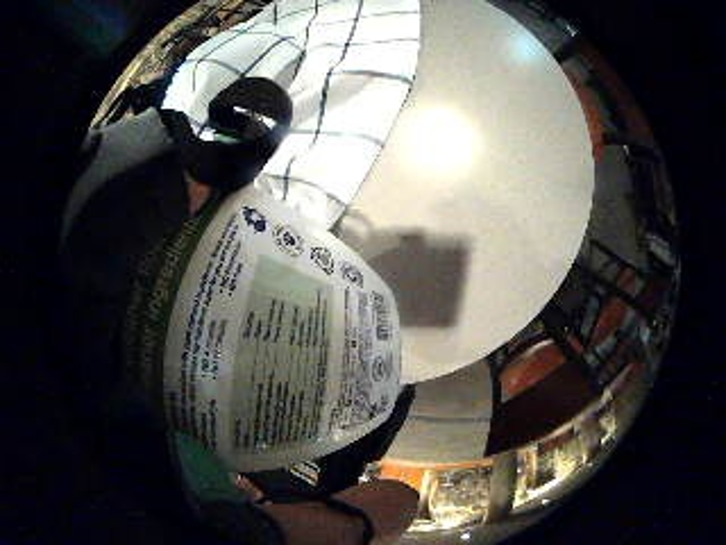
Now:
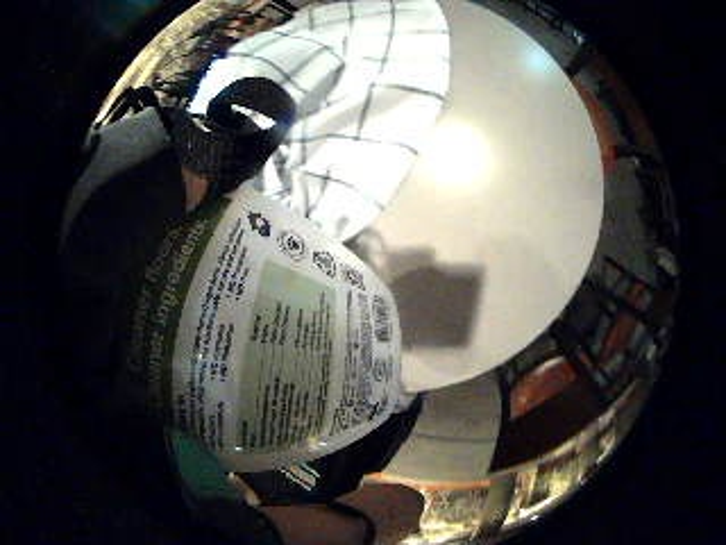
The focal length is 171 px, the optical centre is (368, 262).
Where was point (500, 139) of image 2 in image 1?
[476, 124]
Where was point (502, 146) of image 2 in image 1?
[478, 131]
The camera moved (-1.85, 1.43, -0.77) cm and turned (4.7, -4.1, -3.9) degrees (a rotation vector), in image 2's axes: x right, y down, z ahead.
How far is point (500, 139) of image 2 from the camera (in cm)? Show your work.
In image 1: (476, 124)
Lens distortion: too large to triangulate
Depth ≈ 10.3 cm
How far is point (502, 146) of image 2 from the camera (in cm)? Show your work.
In image 1: (478, 131)
Lens distortion: too large to triangulate
Depth ≈ 10.4 cm
